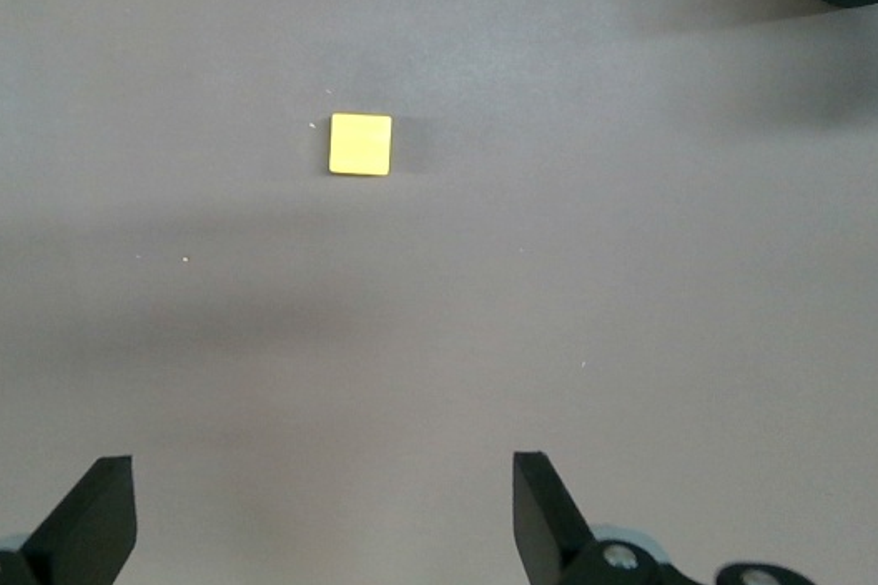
Is the yellow block at pixel x=360, y=145 higher or lower than the gripper's aim point in the wrist camera, and by what distance? Shift 3.5 in up to line up.
Tell me how much farther the gripper must advance to line up with the yellow block at pixel x=360, y=145. 15.2 in from the fingertips.
L/R offset to the yellow block at pixel x=360, y=145 from the tips? Close to 0.4 in to the right.
